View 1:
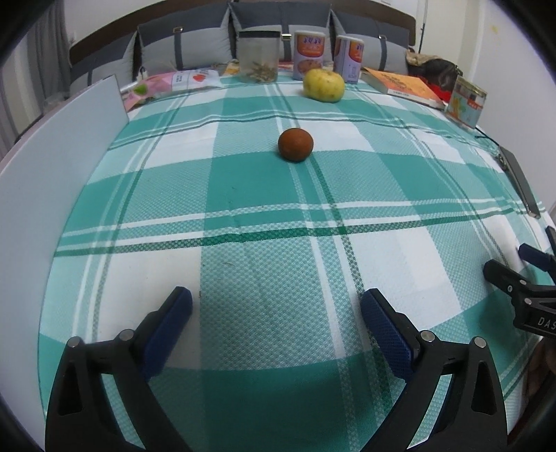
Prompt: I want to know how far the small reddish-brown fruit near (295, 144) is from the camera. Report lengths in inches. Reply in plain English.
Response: The scene depth at the small reddish-brown fruit near (295, 144) is 6.8 in.

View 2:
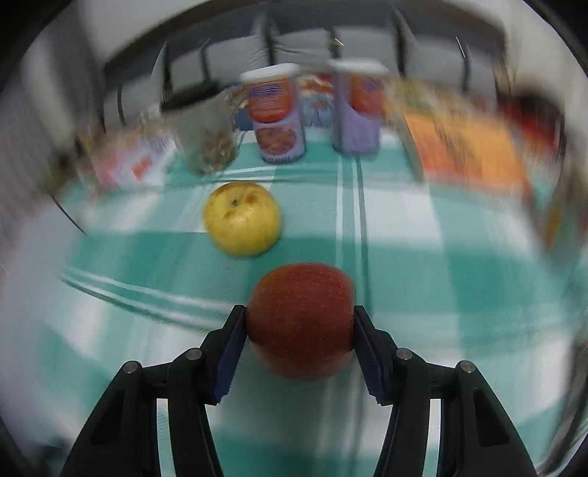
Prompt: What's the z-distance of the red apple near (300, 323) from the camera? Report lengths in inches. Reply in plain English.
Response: The camera sees the red apple near (300, 323) at a depth of 3.7 in.

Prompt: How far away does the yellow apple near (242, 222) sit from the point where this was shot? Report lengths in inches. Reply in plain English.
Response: Measured from the camera, the yellow apple near (242, 222) is 6.5 in away.

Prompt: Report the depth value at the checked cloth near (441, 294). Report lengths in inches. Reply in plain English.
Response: The camera sees the checked cloth near (441, 294) at a depth of 5.9 in.

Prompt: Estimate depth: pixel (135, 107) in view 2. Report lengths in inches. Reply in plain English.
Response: Pixel (135, 107) in view 2 is at a depth of 33.1 in.

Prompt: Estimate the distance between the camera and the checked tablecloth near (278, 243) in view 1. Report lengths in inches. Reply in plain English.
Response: The distance from the camera to the checked tablecloth near (278, 243) in view 1 is 5.3 in.

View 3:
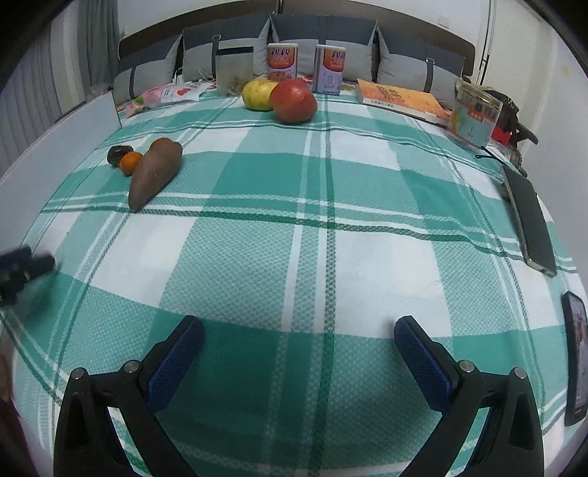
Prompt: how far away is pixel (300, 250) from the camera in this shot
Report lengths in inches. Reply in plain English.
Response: The distance between the camera and pixel (300, 250) comes out to 5.7 in.

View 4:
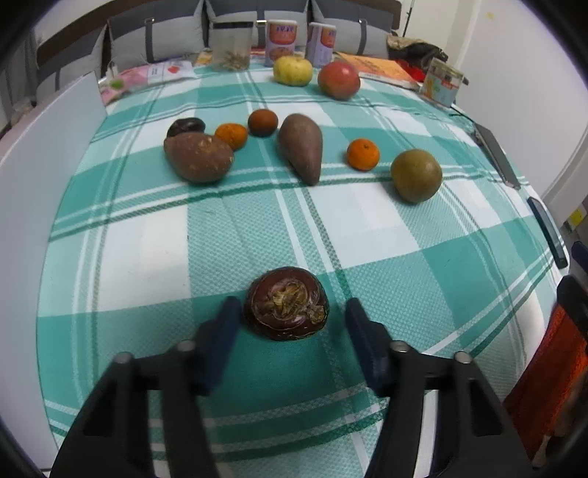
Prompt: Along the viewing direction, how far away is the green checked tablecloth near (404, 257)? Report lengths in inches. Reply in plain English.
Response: Measured from the camera, the green checked tablecloth near (404, 257) is 6.1 in away.

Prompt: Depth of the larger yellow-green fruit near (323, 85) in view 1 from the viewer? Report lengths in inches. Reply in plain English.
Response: The depth of the larger yellow-green fruit near (323, 85) in view 1 is 10.5 in.

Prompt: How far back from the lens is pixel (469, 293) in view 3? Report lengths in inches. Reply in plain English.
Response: Looking through the camera, pixel (469, 293) in view 3 is about 4.9 in away.

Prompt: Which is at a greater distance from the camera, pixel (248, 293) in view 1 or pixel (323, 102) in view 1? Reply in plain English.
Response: When pixel (248, 293) in view 1 and pixel (323, 102) in view 1 are compared by camera distance, the farther is pixel (323, 102) in view 1.

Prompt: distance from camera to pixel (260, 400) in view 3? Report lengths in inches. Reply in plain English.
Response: The scene depth at pixel (260, 400) in view 3 is 3.5 in.

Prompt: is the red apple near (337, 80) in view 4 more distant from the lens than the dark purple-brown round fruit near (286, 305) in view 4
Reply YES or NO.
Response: YES

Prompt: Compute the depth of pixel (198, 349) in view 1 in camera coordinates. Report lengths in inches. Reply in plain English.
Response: Pixel (198, 349) in view 1 sits 3.8 in from the camera.

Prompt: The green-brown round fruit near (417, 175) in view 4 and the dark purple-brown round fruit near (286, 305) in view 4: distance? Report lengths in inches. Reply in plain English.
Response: A straight line from the green-brown round fruit near (417, 175) in view 4 to the dark purple-brown round fruit near (286, 305) in view 4 would be 5.8 in long.

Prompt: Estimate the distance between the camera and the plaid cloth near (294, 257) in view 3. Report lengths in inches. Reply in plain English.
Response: The camera sees the plaid cloth near (294, 257) in view 3 at a depth of 5.5 in.

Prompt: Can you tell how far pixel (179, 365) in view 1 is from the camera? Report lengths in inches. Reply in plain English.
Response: Pixel (179, 365) in view 1 appears at a camera distance of 3.5 in.

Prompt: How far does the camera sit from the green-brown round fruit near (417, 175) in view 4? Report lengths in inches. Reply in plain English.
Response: From where the picture was taken, the green-brown round fruit near (417, 175) in view 4 is about 6.4 in away.

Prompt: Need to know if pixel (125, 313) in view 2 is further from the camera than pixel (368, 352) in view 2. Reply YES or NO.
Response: YES

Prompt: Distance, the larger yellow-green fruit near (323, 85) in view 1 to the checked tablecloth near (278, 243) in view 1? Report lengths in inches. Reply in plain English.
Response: The actual distance between the larger yellow-green fruit near (323, 85) in view 1 and the checked tablecloth near (278, 243) in view 1 is close to 10.7 in.

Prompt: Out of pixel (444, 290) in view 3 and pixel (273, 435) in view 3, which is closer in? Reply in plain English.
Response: Between pixel (444, 290) in view 3 and pixel (273, 435) in view 3, the one more in the foreground is pixel (273, 435) in view 3.

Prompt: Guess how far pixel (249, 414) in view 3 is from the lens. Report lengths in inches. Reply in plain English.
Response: Pixel (249, 414) in view 3 has a depth from the camera of 3.3 in.

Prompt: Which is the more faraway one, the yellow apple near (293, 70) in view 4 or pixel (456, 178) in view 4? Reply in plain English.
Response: Of the yellow apple near (293, 70) in view 4 and pixel (456, 178) in view 4, the camera is farther from the yellow apple near (293, 70) in view 4.

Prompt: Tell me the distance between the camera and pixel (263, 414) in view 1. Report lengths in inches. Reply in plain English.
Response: The distance between the lens and pixel (263, 414) in view 1 is 3.0 in.

